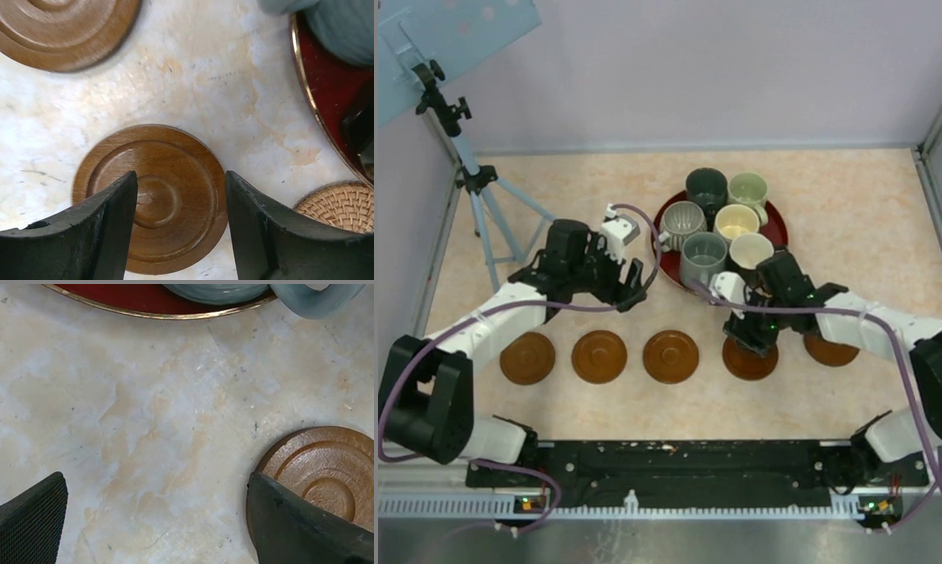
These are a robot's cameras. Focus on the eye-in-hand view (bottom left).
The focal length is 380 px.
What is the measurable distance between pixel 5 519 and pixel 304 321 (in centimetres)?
23.6

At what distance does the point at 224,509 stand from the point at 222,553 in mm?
28

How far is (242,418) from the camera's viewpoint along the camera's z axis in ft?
0.83

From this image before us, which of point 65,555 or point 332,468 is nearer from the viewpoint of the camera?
point 65,555

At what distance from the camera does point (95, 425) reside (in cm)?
23.1

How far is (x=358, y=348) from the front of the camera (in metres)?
0.28

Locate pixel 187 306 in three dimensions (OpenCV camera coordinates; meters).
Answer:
(-0.001, -0.072, 0.233)

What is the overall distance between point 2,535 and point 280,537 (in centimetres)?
7.6

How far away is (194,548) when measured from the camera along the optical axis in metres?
0.24

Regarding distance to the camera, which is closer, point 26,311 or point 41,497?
point 41,497

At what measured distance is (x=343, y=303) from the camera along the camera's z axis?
7.81 inches

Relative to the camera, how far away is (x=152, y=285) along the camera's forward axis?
237 millimetres

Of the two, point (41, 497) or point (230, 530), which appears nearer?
point (41, 497)

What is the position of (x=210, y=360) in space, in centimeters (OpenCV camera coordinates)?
(1.5, -4.1, 25.1)

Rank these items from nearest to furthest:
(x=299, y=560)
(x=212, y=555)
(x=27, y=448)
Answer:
1. (x=299, y=560)
2. (x=27, y=448)
3. (x=212, y=555)

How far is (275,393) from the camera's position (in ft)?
0.85

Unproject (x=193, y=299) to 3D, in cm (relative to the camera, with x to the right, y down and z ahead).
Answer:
(0.3, -7.4, 22.8)

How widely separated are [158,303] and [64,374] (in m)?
0.07

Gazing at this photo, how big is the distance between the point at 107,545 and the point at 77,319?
0.14 metres

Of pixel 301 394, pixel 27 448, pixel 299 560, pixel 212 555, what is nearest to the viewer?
pixel 299 560

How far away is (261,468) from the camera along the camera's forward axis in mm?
248

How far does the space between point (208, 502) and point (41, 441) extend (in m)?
0.11

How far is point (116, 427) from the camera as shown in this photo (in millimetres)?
234
